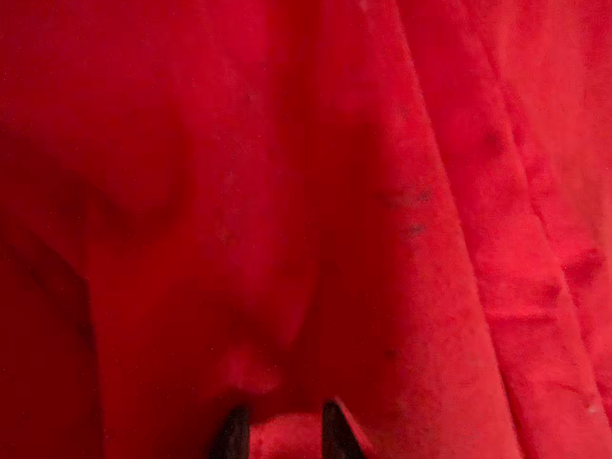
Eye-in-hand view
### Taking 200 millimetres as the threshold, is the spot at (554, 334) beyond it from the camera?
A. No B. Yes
A.

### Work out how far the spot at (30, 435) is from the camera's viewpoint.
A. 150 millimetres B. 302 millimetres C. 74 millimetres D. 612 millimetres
C.

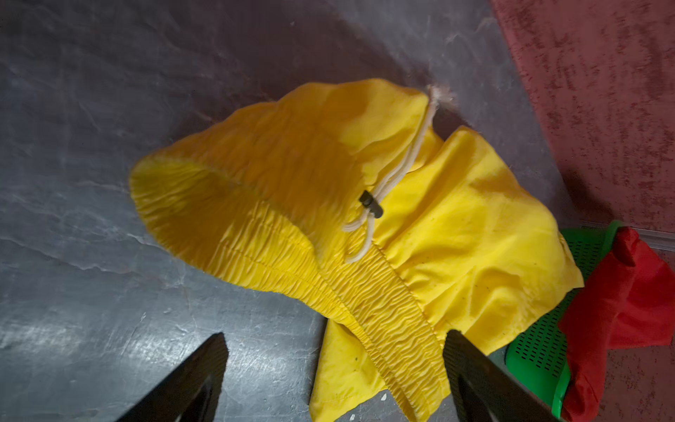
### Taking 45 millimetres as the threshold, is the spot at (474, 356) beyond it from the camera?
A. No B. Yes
B.

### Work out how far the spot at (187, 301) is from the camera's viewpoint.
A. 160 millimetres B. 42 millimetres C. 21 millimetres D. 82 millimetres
A.

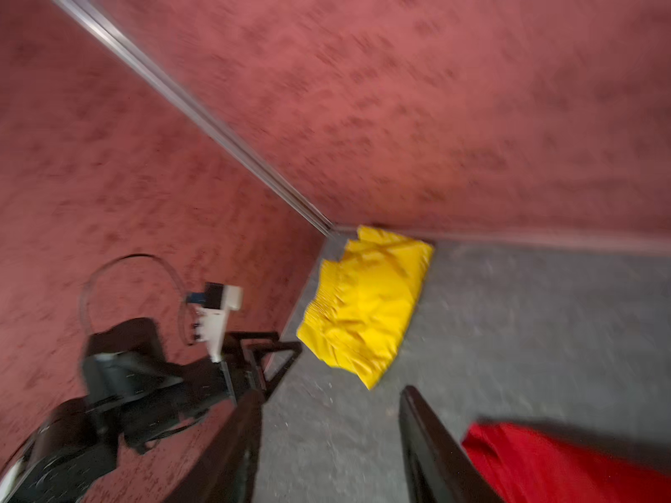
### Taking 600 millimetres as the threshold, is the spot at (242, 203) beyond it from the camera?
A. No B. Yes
B.

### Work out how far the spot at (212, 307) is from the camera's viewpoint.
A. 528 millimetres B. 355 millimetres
B.

